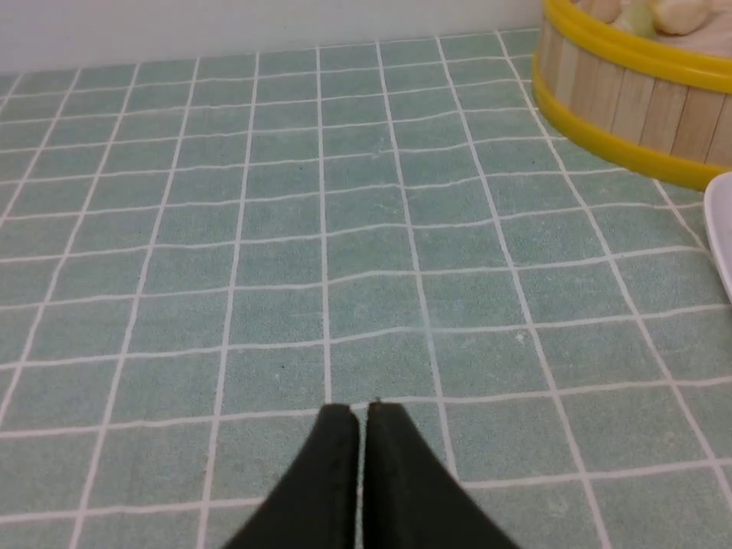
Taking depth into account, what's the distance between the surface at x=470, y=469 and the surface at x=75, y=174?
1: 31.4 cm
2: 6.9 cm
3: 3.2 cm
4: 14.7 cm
1
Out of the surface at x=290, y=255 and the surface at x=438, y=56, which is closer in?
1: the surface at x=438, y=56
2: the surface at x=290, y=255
2
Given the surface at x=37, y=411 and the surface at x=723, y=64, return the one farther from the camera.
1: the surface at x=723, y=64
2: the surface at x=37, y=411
1
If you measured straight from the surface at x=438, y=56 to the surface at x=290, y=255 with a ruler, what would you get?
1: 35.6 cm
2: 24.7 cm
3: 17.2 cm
2
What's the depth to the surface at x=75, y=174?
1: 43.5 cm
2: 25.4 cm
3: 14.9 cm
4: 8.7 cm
1
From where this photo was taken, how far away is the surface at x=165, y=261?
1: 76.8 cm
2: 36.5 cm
2
